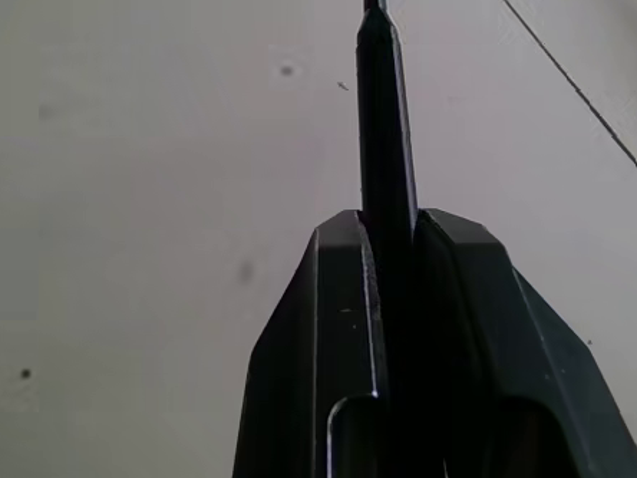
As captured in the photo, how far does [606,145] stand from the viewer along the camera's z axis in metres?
0.23

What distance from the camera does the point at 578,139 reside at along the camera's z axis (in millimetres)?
228

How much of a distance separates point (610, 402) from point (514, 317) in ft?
0.04

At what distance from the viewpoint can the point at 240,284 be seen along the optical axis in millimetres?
154

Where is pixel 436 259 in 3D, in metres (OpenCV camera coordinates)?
(0.015, 0.003, 0.075)

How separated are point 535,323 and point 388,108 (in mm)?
46

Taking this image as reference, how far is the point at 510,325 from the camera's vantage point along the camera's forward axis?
64 millimetres

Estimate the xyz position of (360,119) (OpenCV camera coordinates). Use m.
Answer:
(0.007, -0.021, 0.098)

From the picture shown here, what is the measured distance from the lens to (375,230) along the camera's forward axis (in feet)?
0.29

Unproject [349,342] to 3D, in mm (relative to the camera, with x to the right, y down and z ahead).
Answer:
(3, 11, 62)

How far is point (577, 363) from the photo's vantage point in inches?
2.49

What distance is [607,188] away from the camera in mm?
223

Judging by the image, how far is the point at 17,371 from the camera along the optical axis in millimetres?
128

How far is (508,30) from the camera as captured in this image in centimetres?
24.0
